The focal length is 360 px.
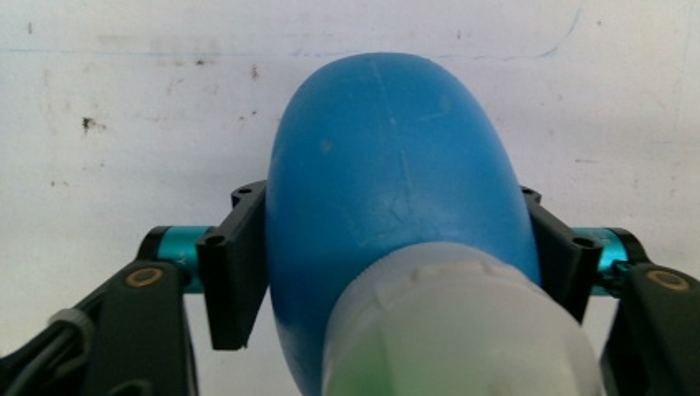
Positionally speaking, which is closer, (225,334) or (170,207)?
(225,334)

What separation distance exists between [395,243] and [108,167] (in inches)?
8.37

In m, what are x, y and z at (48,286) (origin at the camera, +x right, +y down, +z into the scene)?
(-0.190, 0.056, 0.224)

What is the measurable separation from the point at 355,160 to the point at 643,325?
0.06 meters

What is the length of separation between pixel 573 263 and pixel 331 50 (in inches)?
7.06

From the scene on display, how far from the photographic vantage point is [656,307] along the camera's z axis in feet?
0.21

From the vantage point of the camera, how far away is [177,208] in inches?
8.72

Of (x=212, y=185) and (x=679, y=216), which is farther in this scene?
(x=679, y=216)

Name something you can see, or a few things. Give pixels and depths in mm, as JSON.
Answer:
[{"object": "bottle", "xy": [397, 165], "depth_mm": 78}]

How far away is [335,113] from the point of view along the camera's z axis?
0.279 feet

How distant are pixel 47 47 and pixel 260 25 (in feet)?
0.40

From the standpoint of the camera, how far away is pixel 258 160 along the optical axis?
0.721 feet

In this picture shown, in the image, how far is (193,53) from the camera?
208 mm

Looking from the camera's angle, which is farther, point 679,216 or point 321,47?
point 679,216

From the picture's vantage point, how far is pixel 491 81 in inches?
8.69

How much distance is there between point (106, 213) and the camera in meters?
0.22

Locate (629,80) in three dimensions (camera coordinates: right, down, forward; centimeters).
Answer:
(17.8, -7.5, 22.6)

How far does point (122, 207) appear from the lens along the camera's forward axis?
0.720ft
